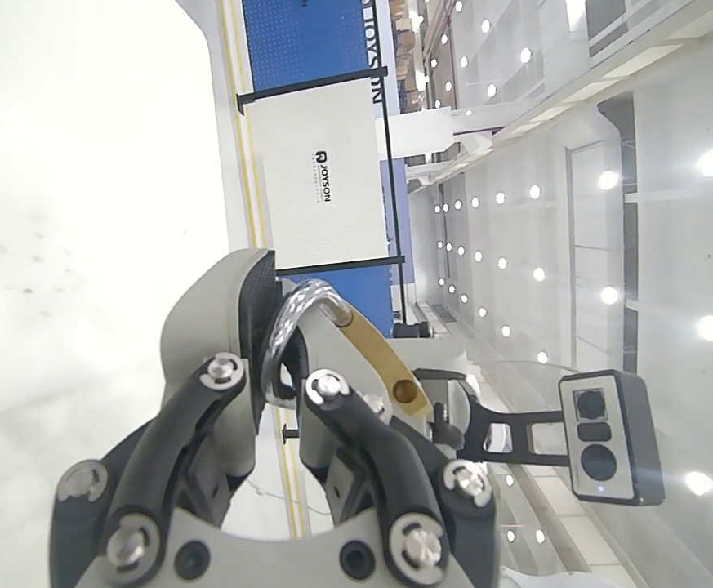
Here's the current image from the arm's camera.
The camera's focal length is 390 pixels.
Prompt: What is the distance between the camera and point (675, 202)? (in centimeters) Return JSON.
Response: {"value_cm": 617.0}

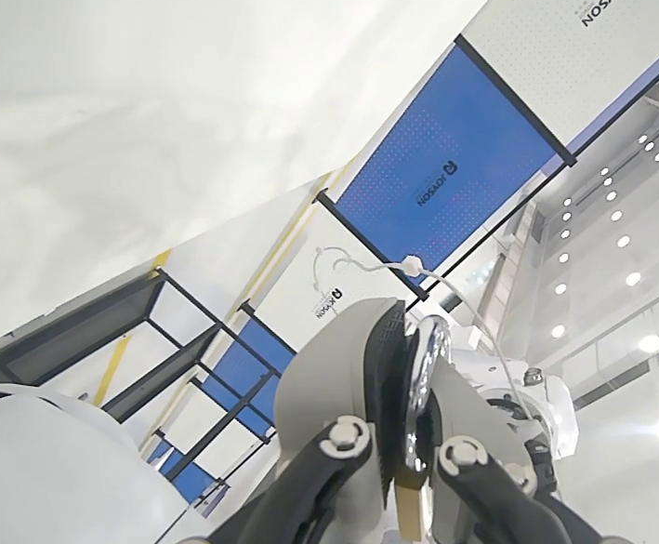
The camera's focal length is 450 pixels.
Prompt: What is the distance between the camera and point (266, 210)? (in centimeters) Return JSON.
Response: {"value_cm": 322.7}

